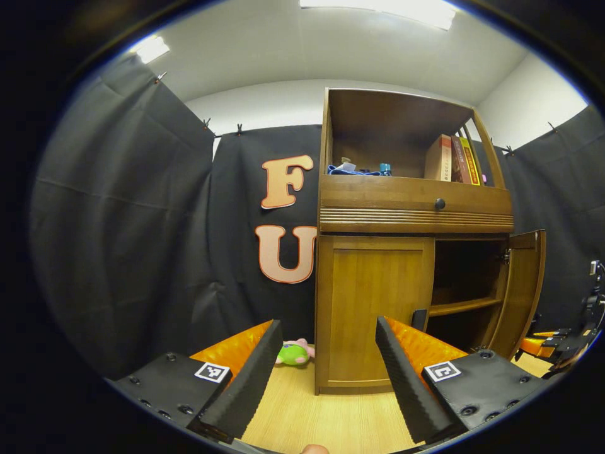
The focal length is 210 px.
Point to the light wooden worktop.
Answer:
(316, 415)

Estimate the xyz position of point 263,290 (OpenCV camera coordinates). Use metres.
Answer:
(-0.210, 0.368, 0.984)

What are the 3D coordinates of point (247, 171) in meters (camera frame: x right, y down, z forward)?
(-0.316, -0.356, 1.079)

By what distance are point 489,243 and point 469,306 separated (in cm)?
25.6

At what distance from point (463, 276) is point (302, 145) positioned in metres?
1.096

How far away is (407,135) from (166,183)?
1.107m

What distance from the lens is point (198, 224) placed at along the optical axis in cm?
90.1

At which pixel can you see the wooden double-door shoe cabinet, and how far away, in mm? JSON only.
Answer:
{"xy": [413, 208], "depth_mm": 421}

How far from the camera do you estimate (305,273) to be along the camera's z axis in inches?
36.65

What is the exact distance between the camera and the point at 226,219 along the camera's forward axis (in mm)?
1017

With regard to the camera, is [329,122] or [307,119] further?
[307,119]

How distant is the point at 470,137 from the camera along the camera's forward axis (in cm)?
53.6

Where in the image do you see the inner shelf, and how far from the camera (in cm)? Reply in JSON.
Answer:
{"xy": [461, 307], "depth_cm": 39.4}

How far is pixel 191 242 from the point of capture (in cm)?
84.5

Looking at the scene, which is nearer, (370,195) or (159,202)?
(370,195)

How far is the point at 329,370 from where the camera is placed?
16.13 inches

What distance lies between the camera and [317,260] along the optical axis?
44.7 centimetres

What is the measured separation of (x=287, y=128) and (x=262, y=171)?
38.5cm

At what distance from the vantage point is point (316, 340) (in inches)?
16.72
